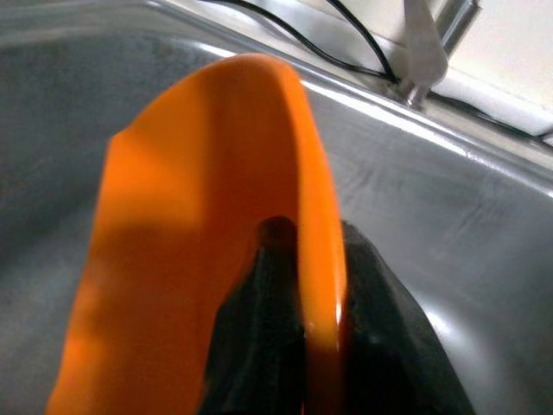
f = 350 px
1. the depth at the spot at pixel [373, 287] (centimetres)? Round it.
6 centimeters
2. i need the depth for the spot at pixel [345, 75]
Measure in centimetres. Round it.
34 centimeters
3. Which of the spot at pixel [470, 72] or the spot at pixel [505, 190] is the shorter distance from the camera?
The spot at pixel [505, 190]
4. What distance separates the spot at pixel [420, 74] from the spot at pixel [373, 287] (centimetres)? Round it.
26 centimeters
